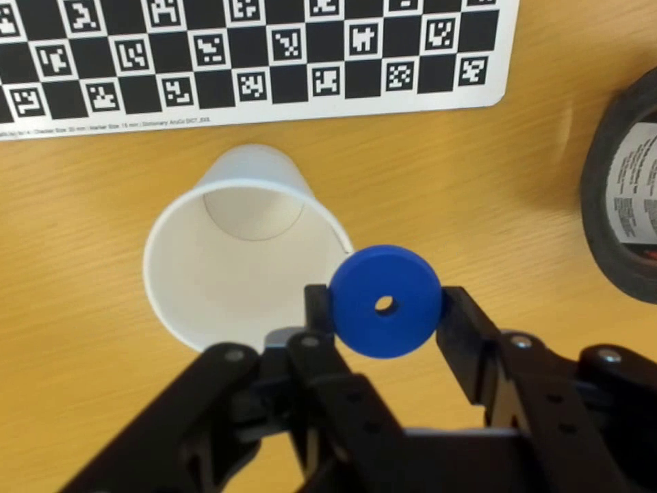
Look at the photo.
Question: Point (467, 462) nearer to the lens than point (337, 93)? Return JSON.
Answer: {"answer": true}

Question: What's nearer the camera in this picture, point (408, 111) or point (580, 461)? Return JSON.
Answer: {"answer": "point (580, 461)"}

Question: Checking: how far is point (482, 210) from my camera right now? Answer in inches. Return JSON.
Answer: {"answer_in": 12.9}

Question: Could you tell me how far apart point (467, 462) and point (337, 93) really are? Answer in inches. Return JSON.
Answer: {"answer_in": 8.8}

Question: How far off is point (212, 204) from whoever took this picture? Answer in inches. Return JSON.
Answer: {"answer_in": 12.0}

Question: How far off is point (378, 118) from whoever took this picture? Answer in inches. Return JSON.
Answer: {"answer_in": 11.6}

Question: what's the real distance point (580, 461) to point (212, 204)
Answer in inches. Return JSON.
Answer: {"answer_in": 10.1}

